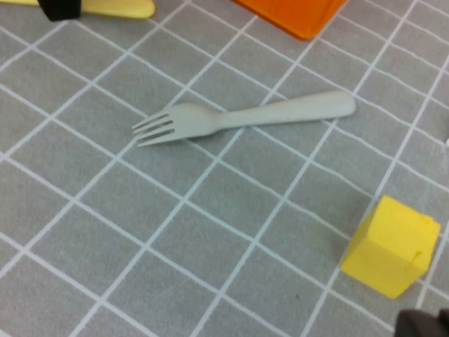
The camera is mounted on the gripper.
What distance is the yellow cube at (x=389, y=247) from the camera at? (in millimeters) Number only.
284

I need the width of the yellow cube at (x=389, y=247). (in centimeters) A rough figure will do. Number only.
4

